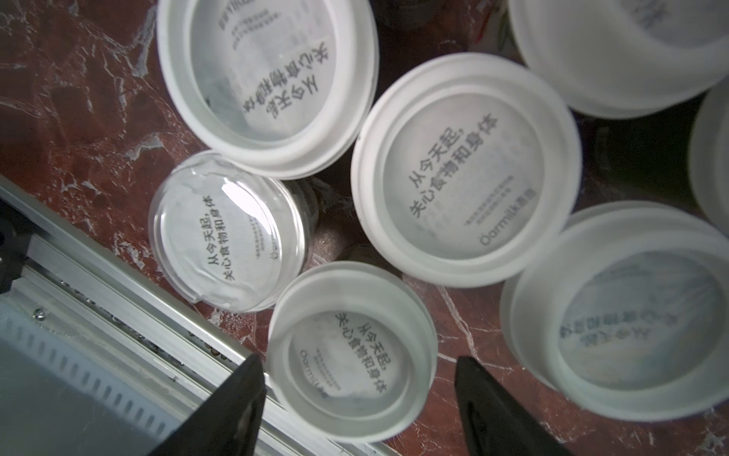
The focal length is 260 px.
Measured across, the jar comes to 68 millimetres.
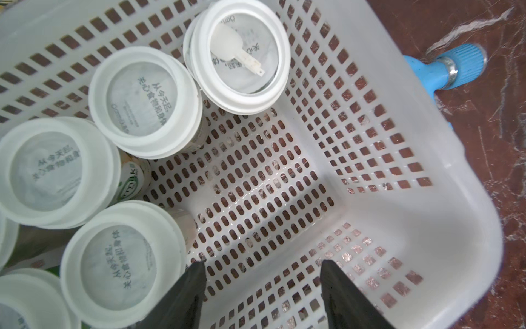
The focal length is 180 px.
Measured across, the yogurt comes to 68 millimetres.
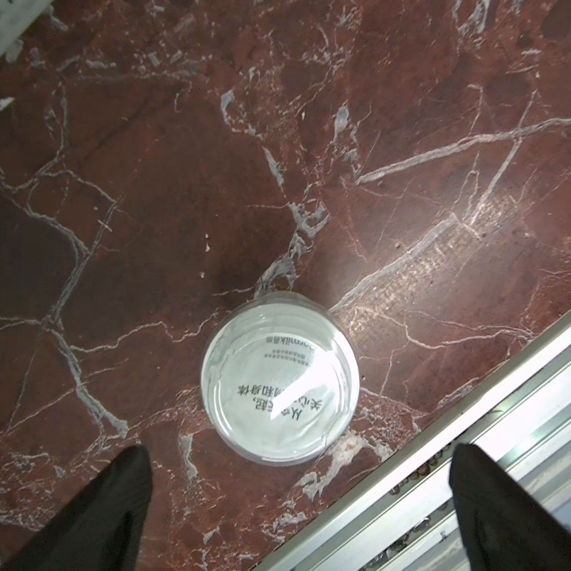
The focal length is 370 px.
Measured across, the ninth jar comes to 71 millimetres.
